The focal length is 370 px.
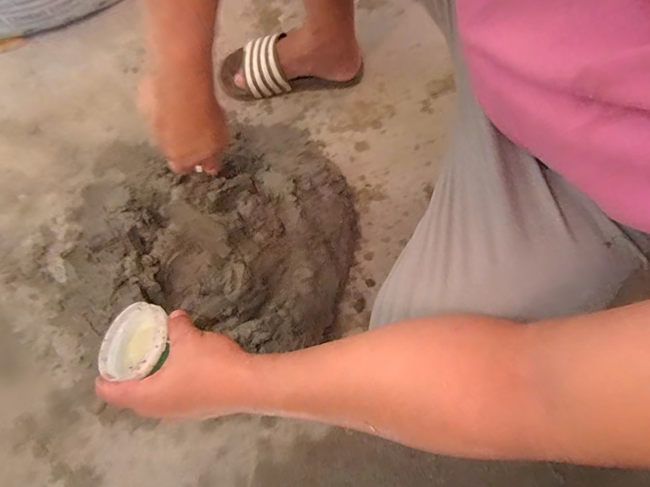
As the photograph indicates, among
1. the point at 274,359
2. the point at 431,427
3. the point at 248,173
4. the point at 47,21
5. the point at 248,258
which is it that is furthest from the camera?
the point at 47,21

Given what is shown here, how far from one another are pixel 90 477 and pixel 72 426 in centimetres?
8.3

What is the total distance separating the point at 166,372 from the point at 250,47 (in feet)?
1.952

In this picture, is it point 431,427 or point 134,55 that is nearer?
point 431,427

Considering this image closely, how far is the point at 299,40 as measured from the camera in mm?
619

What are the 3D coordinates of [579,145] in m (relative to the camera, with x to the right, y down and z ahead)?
(0.151, -0.059, 0.220)

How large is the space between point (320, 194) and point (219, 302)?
0.786 ft

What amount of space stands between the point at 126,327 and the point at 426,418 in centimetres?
32.1

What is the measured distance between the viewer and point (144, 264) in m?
0.600

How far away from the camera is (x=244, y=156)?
64.4 centimetres

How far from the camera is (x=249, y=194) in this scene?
0.602 m

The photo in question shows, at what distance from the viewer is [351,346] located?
1.007 feet

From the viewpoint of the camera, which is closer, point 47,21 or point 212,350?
point 212,350

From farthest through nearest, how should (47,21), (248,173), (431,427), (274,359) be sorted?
1. (47,21)
2. (248,173)
3. (274,359)
4. (431,427)

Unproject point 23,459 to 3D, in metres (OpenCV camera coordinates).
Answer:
(-0.468, 0.335, 0.575)

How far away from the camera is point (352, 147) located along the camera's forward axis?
68.9cm

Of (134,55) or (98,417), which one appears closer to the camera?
(98,417)

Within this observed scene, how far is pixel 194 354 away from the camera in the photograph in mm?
326

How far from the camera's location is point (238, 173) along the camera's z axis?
2.030 ft

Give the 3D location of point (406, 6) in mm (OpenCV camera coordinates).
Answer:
(165, -479, 747)

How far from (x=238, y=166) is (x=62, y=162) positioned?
0.345 m

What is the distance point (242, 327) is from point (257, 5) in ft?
2.102

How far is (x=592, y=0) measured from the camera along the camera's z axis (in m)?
0.180
